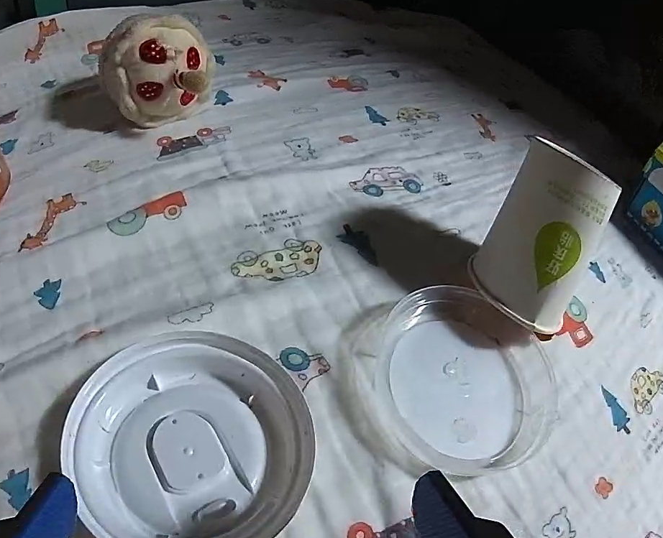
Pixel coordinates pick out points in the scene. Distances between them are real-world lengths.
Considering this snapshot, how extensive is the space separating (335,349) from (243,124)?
0.657 feet

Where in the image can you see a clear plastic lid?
(451, 380)

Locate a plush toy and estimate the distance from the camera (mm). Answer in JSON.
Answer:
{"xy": [157, 67], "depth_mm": 262}

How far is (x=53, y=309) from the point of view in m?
0.187

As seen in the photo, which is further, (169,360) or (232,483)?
(169,360)

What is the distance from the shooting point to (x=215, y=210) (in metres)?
0.248

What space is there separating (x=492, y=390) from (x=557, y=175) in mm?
109

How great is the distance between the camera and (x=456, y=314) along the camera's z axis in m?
0.232

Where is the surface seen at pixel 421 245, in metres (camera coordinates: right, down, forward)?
(0.054, -0.015, 0.265)

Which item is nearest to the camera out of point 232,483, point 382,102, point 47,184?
point 232,483

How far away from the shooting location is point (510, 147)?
1.269 ft

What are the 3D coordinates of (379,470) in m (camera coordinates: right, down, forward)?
(0.022, 0.081, 0.169)

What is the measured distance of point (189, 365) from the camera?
17.8cm

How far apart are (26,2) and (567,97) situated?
0.696 meters

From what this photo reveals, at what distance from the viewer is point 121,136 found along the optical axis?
29.3 centimetres

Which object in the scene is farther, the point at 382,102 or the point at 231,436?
the point at 382,102

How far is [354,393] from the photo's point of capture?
0.190 meters

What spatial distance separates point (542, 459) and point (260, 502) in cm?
13.9

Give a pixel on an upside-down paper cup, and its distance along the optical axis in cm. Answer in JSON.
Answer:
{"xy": [545, 233], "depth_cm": 19.6}

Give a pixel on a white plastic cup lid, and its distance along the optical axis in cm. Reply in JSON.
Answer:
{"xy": [189, 450], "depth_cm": 15.3}

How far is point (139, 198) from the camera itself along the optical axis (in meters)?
0.249
